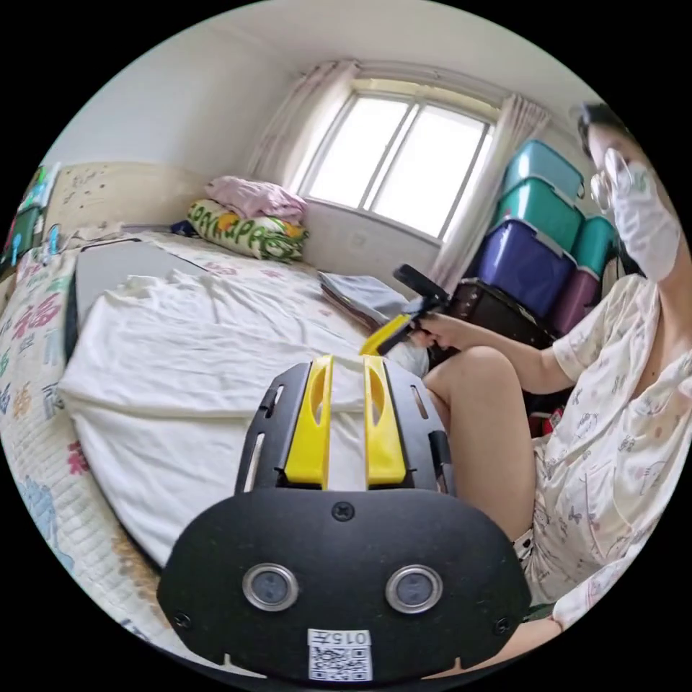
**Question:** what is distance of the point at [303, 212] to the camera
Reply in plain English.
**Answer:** Looking through the camera, the point at [303, 212] is about 170.9 cm away.

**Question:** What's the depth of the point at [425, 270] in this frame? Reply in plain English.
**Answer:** Measured from the camera, the point at [425, 270] is 163.7 cm away.

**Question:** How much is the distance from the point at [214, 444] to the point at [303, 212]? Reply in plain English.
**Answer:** As the crow flies, the point at [214, 444] to the point at [303, 212] is 215.5 cm.

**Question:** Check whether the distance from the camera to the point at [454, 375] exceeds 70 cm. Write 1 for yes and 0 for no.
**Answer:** 0

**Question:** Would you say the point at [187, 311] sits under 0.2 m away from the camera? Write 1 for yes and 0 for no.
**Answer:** 0

